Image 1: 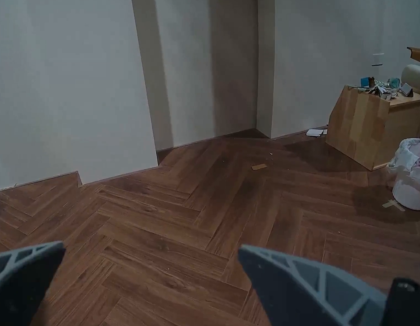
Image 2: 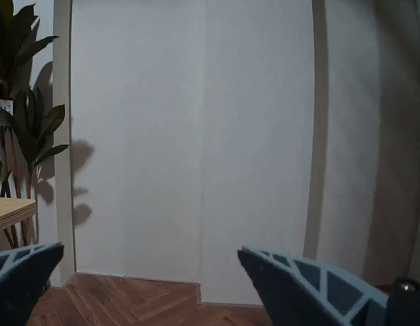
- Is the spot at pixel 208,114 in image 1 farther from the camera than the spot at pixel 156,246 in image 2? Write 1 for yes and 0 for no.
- 1
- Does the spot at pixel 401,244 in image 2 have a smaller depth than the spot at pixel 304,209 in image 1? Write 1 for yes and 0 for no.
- 0
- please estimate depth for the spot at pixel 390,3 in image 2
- 1.49m
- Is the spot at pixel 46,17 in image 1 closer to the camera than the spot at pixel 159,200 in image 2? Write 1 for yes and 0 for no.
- 1
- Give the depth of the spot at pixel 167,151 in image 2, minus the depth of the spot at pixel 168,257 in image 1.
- 0.45m
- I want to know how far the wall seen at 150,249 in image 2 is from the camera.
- 1.54m
